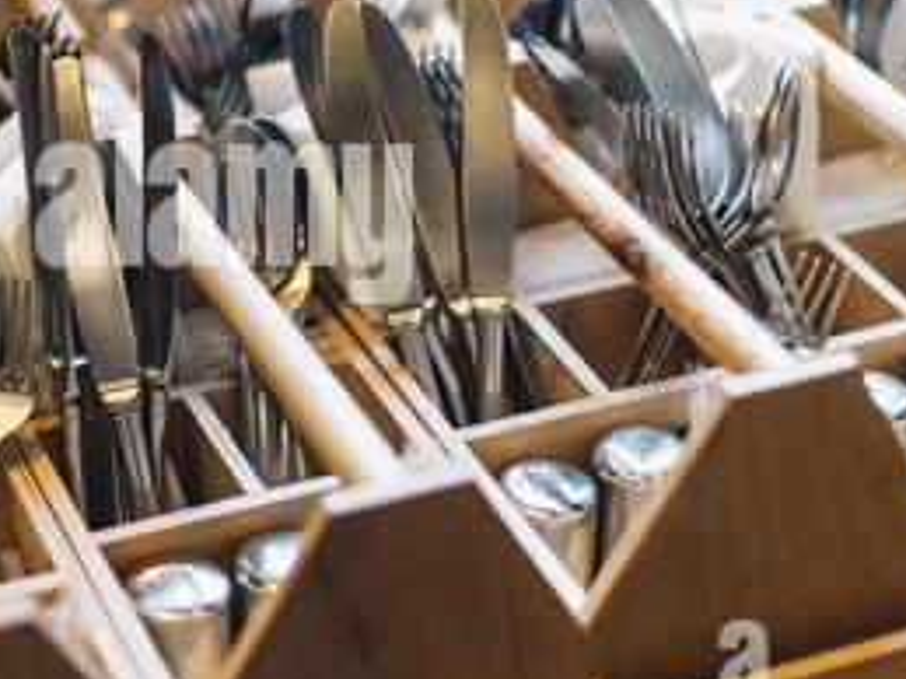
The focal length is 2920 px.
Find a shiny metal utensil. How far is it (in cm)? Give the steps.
Location: (50, 257)
Endpoints: (22, 26), (89, 519)
Span in pixels = sqrt((89 - 22)^2 + (519 - 26)^2) = 498 px
True span ≈ 20.1 cm
Distance from the camera = focal length * true span / span in pixels = 2920 * 20.1 / 498 = 117.9 cm
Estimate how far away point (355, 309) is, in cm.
128.5
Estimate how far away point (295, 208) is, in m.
1.264
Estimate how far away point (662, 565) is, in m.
1.085
